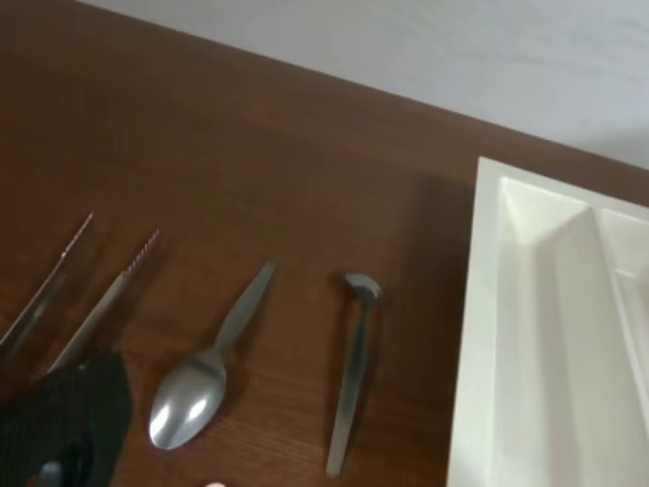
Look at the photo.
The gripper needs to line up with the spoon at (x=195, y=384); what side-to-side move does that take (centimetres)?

left by 9.4 centimetres

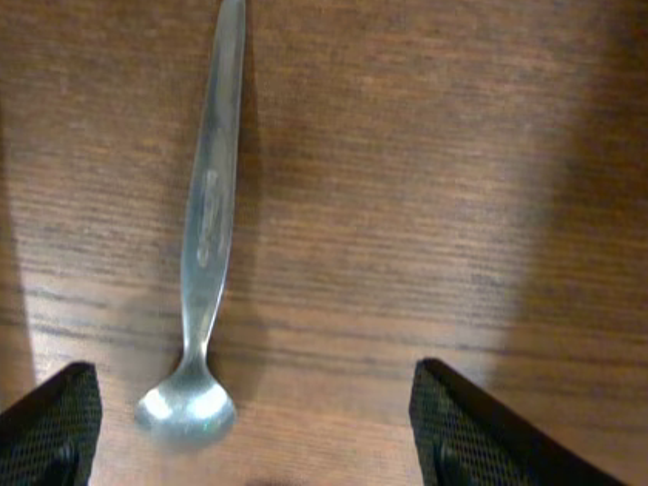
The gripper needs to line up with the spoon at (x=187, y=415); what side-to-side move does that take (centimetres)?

left by 2.0 centimetres

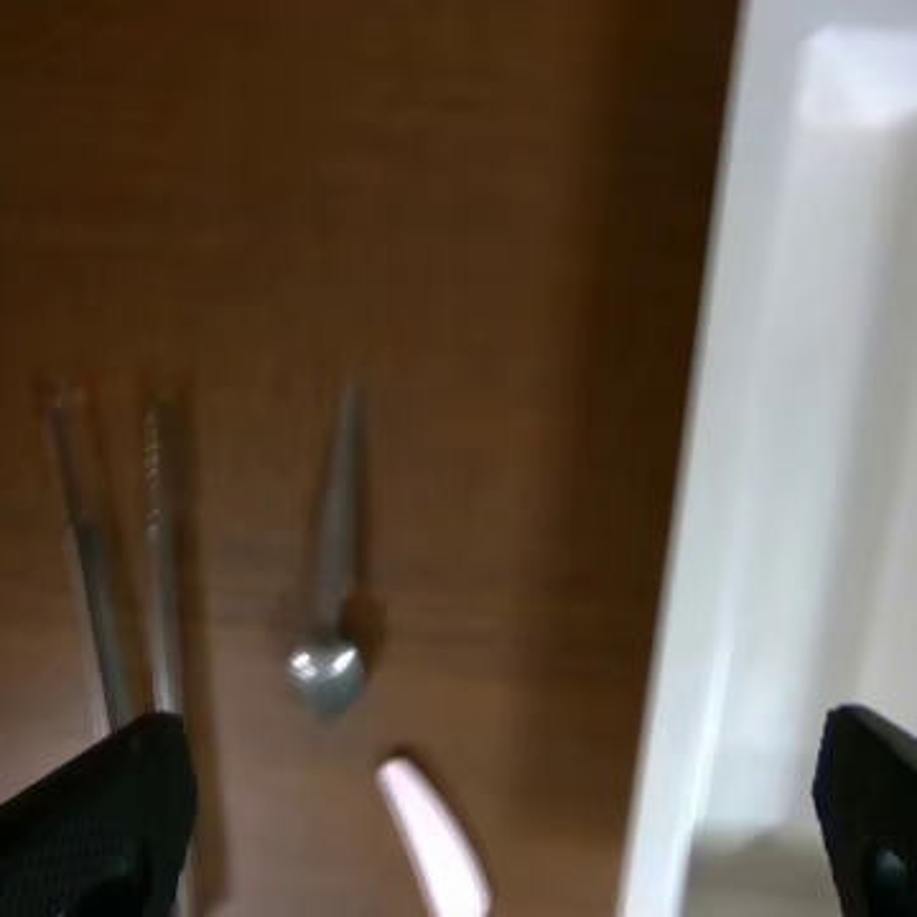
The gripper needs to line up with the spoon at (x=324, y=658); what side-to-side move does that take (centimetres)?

left by 7.1 centimetres

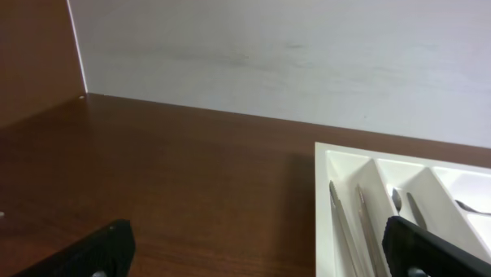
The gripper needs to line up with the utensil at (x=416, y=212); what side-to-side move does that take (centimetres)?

right by 22.4 centimetres

